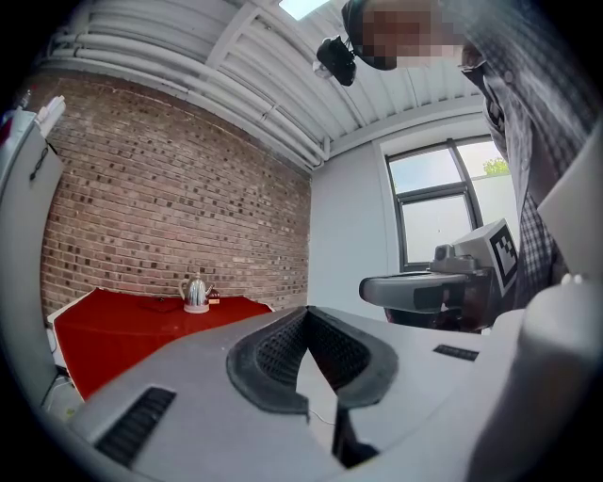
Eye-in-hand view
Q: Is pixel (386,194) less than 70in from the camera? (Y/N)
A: Y
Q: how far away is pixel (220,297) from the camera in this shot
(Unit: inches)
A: 41.0
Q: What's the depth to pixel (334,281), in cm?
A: 165.6
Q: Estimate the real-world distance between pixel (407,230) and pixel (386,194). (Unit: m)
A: 0.494
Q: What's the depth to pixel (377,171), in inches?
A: 58.2
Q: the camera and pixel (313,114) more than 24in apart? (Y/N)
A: Y
